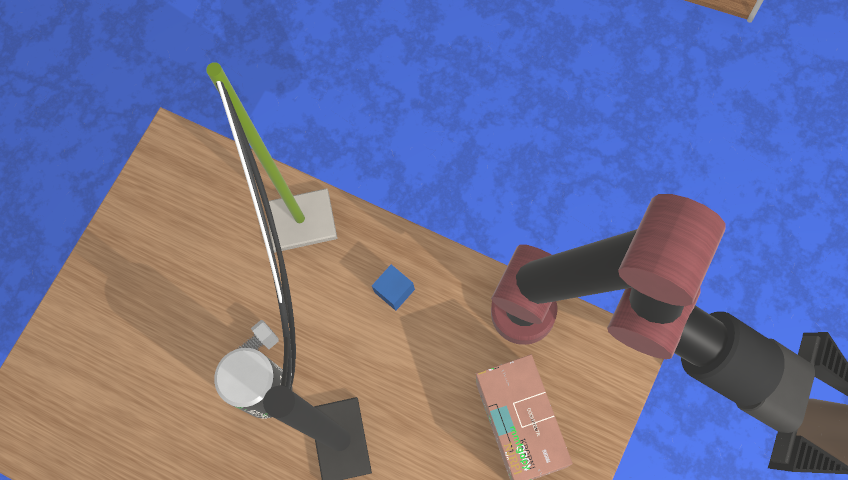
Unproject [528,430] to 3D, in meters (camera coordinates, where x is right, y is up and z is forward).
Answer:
(0.116, -0.212, 1.049)

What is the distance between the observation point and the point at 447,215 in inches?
80.14

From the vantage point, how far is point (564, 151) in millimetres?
2064

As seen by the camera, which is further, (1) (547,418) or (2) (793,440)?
(1) (547,418)

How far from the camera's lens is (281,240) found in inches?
47.09

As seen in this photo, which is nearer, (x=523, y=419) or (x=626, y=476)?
(x=523, y=419)

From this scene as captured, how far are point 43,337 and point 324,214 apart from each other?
0.387 metres

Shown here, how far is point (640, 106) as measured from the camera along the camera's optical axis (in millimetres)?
2085

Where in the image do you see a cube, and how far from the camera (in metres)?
[393,287], 1.148 metres

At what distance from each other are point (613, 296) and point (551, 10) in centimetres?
68.4

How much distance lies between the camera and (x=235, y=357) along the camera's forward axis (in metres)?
1.046

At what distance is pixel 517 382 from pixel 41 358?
0.599 m

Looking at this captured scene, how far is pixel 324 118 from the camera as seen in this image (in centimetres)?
211.8

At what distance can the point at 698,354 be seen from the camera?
0.838 metres

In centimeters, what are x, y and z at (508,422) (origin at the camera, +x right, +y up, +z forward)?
(9.4, -20.4, 105.3)

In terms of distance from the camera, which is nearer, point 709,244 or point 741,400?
point 709,244

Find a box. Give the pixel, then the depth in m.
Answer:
(522, 419), 1.053 m

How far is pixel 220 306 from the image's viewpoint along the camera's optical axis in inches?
46.88

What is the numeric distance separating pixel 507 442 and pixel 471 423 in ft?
0.303
